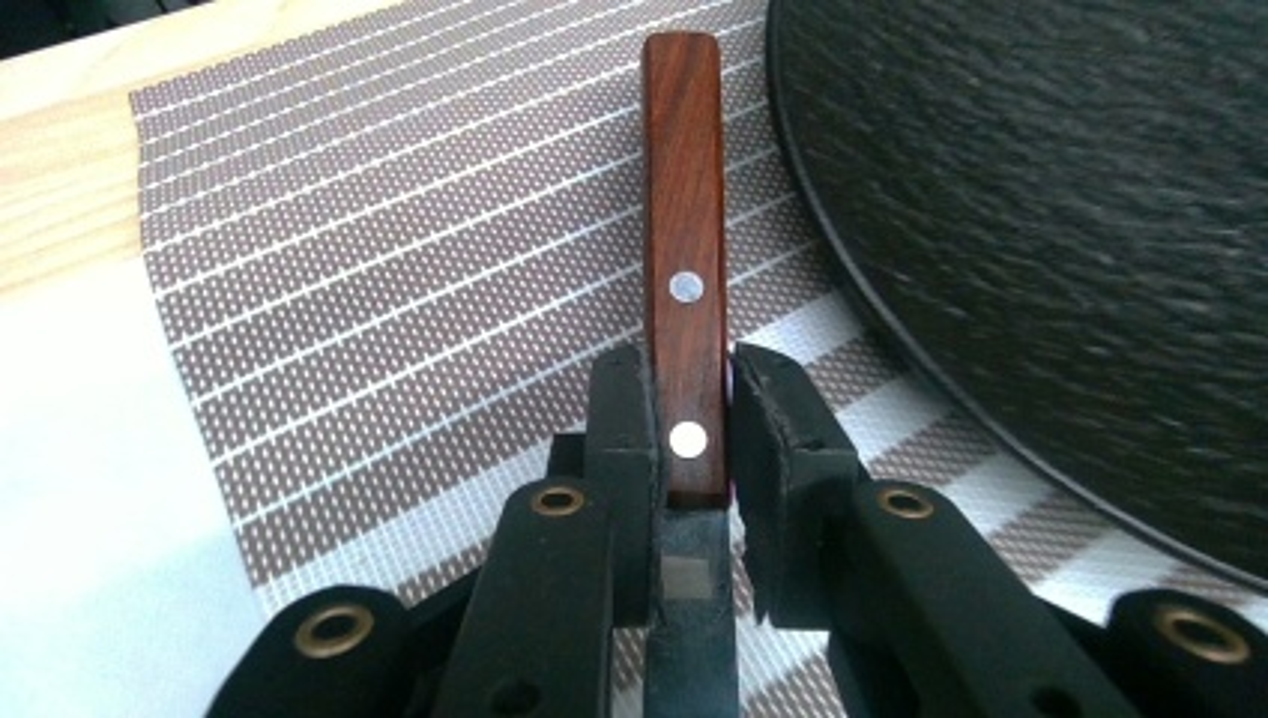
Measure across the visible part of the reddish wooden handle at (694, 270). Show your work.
True size ≈ 1.1 cm
Opposite edges: (646, 271), (721, 270)
Size in pixels = √((721 − 646)² + (271 − 270)²) = 75 px
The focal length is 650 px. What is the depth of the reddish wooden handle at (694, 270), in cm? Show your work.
Depth = focal length × true size / size in pixels = 650 × 1.1 / 75 = 9.5 cm
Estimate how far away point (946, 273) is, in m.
0.12
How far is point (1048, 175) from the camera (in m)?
0.14
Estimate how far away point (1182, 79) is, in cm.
15.9
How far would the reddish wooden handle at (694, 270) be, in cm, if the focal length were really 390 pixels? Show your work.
Depth = focal length × true size / size in pixels = 390 × 1.1 / 75 = 5.7 cm
